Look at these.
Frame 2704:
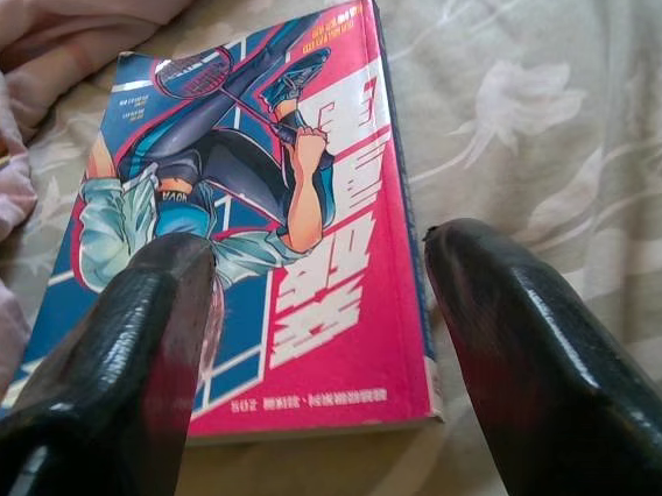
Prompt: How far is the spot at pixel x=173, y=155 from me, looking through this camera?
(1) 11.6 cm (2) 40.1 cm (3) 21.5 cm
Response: (3) 21.5 cm

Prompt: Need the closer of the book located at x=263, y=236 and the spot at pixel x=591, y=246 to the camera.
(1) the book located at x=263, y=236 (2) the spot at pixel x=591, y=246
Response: (2) the spot at pixel x=591, y=246

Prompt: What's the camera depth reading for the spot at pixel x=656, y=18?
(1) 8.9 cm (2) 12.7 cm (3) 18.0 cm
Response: (3) 18.0 cm

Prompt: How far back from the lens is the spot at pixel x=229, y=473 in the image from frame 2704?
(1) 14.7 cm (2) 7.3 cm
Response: (1) 14.7 cm

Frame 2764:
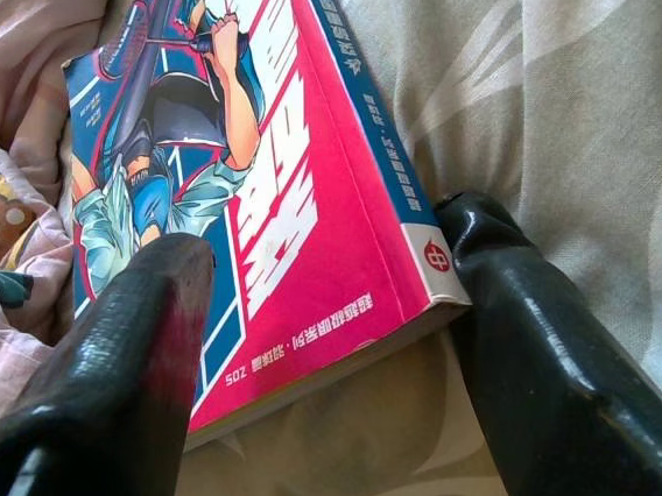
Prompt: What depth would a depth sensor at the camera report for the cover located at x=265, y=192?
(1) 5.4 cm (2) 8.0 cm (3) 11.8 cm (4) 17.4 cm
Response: (3) 11.8 cm

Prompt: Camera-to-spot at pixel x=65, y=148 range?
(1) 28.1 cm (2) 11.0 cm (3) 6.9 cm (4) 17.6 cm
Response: (1) 28.1 cm

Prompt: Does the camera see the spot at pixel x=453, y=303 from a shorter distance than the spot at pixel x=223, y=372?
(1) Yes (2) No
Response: (1) Yes

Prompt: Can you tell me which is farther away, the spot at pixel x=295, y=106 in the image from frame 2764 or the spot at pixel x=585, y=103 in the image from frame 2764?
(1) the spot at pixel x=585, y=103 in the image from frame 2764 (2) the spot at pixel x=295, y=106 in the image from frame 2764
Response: (2) the spot at pixel x=295, y=106 in the image from frame 2764

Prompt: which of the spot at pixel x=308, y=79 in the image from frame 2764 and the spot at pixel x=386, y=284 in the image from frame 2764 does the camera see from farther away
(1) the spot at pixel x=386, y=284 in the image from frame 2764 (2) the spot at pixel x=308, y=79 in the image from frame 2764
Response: (2) the spot at pixel x=308, y=79 in the image from frame 2764

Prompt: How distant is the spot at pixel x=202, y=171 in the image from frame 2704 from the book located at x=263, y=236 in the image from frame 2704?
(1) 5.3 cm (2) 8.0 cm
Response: (1) 5.3 cm

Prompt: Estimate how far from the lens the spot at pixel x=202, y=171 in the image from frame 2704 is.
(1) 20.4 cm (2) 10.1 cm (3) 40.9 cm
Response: (1) 20.4 cm

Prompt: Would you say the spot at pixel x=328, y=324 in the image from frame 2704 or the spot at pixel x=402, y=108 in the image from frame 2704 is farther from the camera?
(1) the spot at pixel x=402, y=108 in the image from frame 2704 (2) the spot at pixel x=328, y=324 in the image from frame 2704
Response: (1) the spot at pixel x=402, y=108 in the image from frame 2704

